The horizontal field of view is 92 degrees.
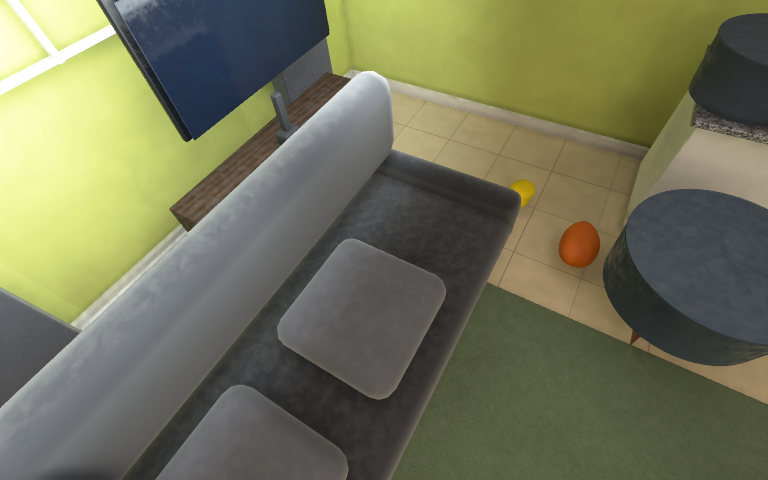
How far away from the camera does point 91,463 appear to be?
42.67 inches

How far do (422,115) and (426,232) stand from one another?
1.721 metres

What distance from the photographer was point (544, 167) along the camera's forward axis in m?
2.875

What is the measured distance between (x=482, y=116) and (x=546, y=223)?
48.70 inches

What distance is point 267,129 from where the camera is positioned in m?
2.485

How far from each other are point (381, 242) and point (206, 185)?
43.62 inches

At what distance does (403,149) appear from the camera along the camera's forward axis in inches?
122.12

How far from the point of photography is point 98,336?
41.59 inches

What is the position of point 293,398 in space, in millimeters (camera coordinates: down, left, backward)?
(658, 376, -1555)

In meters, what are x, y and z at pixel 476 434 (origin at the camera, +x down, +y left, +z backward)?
(0.950, -0.452, -1.829)

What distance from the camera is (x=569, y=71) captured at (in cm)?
270.5

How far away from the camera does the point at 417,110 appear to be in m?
3.399

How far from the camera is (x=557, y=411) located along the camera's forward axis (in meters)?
1.865

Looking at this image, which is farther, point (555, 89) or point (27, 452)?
point (555, 89)

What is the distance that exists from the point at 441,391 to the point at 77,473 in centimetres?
147.9

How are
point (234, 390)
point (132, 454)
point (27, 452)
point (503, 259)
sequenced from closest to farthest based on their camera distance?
point (27, 452)
point (132, 454)
point (234, 390)
point (503, 259)

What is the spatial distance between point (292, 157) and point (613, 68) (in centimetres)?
236.2

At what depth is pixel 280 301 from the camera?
5.988ft

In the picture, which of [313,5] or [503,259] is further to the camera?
[503,259]

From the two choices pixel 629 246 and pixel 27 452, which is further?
pixel 629 246

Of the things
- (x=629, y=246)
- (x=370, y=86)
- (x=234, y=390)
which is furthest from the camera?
(x=370, y=86)

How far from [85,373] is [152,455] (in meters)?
0.668

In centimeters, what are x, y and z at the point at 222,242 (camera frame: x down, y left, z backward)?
(0.8, 54.3, -125.8)
